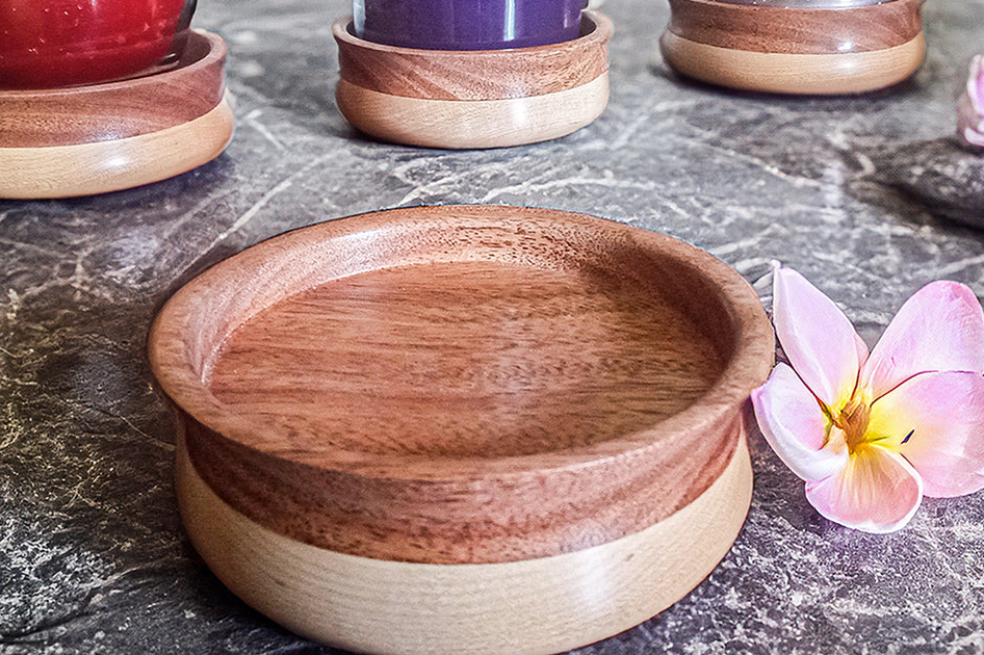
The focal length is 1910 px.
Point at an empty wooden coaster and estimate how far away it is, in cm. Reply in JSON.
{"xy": [461, 426], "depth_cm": 44.8}
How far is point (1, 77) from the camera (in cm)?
64.6
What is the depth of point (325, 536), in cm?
42.1
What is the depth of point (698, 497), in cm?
43.6
